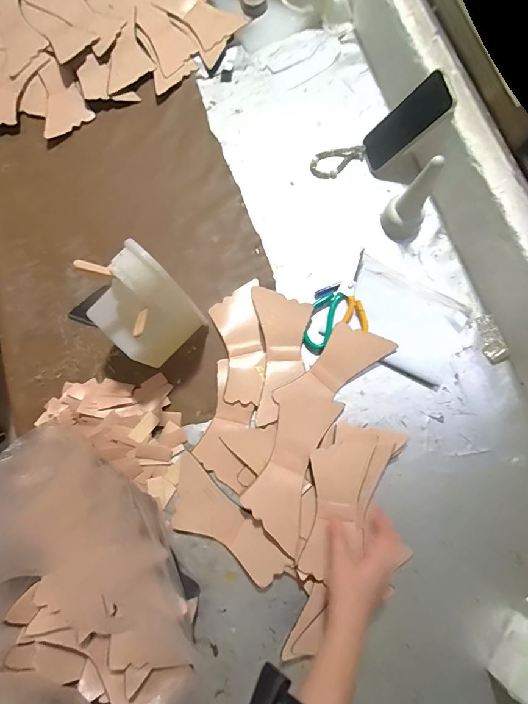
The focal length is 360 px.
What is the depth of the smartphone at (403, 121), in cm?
61.2
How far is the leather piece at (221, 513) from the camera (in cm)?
53.7
